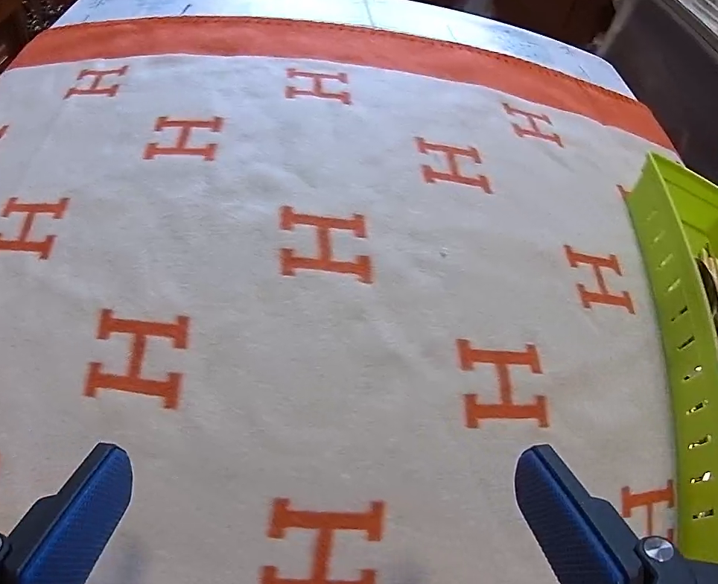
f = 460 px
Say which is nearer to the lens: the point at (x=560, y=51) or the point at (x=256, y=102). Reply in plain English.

The point at (x=256, y=102), it seems.

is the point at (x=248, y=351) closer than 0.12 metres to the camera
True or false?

false

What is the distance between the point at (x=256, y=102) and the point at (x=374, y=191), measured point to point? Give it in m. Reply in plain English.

About 0.111 metres, straight-line.

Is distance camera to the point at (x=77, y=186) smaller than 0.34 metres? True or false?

true

